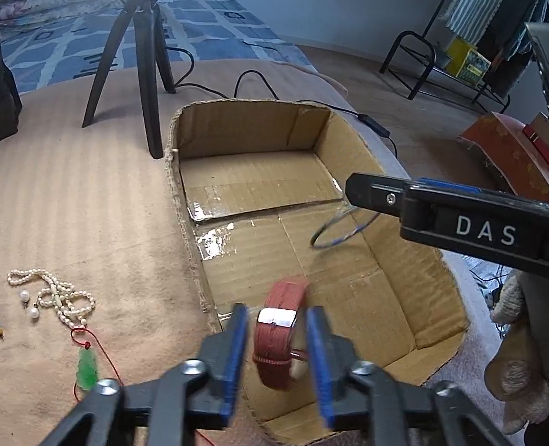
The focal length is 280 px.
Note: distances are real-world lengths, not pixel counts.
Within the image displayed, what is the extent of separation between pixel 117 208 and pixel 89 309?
0.311 ft

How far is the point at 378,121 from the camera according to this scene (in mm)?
1154

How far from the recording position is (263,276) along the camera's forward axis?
0.218 metres

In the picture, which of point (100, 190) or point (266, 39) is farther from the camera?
point (266, 39)

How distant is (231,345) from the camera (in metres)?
0.087

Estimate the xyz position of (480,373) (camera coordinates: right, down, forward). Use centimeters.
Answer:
(22.5, 15.9, 21.4)

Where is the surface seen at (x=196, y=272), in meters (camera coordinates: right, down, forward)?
(-0.042, 0.026, 0.145)

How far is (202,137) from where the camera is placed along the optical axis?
0.849 feet

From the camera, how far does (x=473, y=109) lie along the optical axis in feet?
6.512

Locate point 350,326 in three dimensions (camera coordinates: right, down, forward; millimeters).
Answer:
(60, 81, 209)

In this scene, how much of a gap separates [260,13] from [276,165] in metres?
1.521

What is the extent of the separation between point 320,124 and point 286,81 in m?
0.189

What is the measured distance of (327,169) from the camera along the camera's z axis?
0.308 m

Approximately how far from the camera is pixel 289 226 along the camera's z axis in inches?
9.95

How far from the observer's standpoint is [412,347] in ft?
0.685

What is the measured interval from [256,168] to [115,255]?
15.7cm

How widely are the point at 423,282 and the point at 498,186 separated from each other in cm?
146.0

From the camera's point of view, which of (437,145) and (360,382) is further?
(437,145)

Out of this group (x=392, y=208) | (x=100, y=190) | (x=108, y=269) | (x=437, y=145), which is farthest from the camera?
(x=437, y=145)

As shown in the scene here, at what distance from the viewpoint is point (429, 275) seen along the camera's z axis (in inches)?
8.12

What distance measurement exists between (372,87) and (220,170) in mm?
1458

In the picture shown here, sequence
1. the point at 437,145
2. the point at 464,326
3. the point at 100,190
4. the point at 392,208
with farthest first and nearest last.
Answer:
1. the point at 437,145
2. the point at 100,190
3. the point at 464,326
4. the point at 392,208

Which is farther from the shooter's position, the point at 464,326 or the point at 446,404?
the point at 464,326
